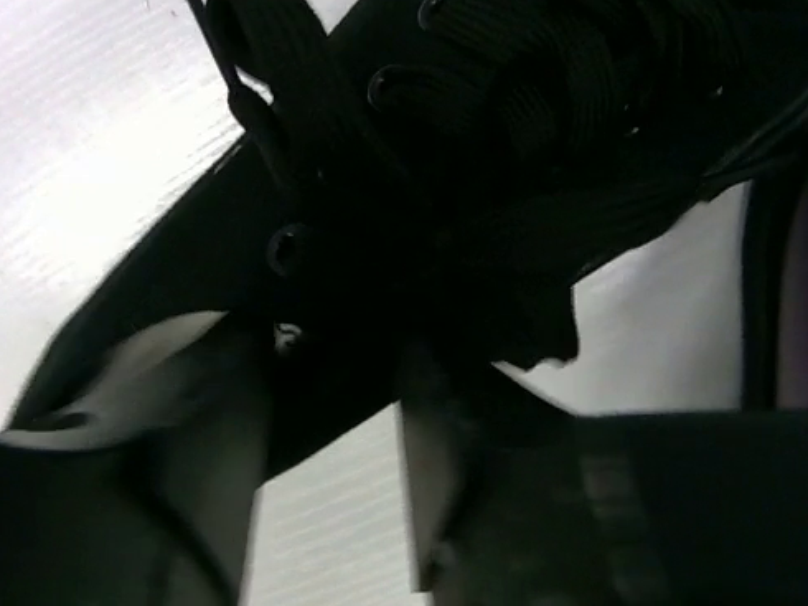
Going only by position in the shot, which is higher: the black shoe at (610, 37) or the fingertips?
the black shoe at (610, 37)
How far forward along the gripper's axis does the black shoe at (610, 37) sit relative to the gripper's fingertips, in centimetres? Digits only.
2.2
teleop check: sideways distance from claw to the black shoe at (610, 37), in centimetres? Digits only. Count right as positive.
5.3
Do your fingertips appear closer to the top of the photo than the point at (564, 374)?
yes
